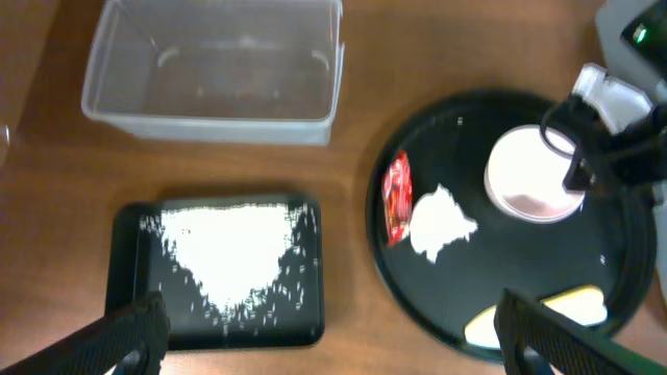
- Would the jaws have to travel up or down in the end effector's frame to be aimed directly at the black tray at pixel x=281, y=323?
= down
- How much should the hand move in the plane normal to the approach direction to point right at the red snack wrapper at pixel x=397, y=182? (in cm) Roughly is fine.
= 8 right; 11 down
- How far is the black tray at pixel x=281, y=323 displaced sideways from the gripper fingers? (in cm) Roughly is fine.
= 7 left
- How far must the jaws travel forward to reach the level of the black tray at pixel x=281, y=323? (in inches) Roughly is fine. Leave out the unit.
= 9
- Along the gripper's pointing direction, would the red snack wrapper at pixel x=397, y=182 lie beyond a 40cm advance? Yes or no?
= No
